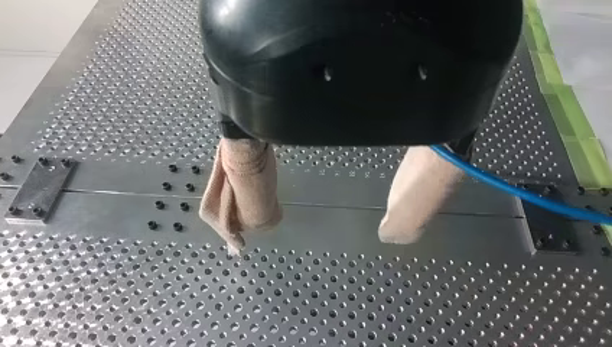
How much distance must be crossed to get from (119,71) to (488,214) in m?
0.59

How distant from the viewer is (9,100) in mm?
704

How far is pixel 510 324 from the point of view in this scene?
45.3cm

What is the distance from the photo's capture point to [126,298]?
0.47m

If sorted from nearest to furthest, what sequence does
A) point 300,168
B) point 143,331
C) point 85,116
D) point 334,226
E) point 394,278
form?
point 143,331 → point 394,278 → point 334,226 → point 300,168 → point 85,116

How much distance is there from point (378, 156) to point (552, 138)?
0.25m

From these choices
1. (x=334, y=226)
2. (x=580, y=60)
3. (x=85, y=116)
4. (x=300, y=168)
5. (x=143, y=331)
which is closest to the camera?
(x=143, y=331)

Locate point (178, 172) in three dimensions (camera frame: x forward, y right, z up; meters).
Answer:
(0.576, -0.174, 0.019)

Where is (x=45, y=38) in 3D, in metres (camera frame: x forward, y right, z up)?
(0.816, -0.493, 0.276)

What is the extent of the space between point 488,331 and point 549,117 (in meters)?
0.36

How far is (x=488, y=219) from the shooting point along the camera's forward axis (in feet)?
1.76

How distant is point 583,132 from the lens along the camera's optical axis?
0.63m

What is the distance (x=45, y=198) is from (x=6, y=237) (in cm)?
6.1

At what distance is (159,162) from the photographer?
588 millimetres

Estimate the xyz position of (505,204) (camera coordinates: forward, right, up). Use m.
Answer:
(0.549, 0.243, -0.022)

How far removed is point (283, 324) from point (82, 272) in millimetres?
231

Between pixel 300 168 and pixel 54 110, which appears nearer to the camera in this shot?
pixel 300 168

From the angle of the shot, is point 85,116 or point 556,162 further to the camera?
point 85,116

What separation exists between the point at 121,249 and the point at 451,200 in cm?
40.0

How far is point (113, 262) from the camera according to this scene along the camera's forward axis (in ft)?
1.62

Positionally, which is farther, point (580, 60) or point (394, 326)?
point (580, 60)

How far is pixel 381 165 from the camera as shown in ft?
1.93

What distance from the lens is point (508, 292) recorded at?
475mm
